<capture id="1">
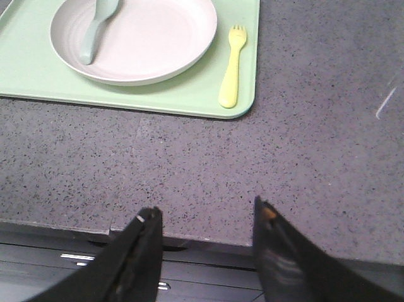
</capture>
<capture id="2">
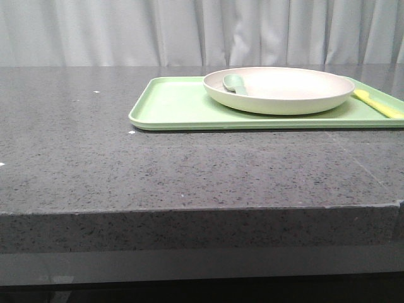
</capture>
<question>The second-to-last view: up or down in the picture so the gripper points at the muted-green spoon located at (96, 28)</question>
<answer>up</answer>
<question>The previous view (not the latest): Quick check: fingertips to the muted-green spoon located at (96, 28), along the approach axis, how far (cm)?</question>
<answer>37.1 cm</answer>
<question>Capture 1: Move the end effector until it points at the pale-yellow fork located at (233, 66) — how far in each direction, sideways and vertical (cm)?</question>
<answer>right 3.8 cm and up 2.3 cm</answer>
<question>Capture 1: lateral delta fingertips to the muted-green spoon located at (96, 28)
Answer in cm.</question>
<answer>left 15.1 cm</answer>
